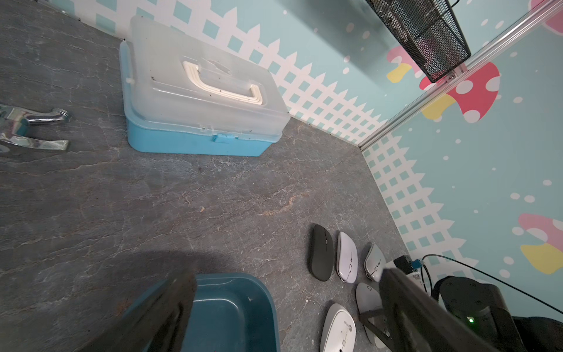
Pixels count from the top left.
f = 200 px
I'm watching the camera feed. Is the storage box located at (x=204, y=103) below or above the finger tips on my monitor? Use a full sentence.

The storage box located at (x=204, y=103) appears above the finger tips in the image.

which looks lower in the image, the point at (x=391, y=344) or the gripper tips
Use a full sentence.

In the image, the point at (x=391, y=344) appears lower than the gripper tips.

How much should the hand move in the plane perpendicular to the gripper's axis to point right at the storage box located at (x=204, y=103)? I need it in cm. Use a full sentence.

Aiming the tool tip at the storage box located at (x=204, y=103) without moving forward requires 11 cm left and 4 cm up.

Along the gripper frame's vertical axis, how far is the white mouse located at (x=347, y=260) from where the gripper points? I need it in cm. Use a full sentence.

In the tool frame, the vertical correction needed to align with the white mouse located at (x=347, y=260) is 28 cm down.

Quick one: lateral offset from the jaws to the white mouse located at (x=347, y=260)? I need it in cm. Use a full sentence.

Taken left-right from the claw, the white mouse located at (x=347, y=260) is located 14 cm right.

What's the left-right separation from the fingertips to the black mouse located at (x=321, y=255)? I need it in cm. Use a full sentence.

To line the gripper up with the black mouse located at (x=321, y=255), it needs to move 8 cm right.

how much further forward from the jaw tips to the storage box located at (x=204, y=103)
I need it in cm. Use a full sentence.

Moving straight along its axis, the tool tip reaches the level of the storage box located at (x=204, y=103) after 23 cm.

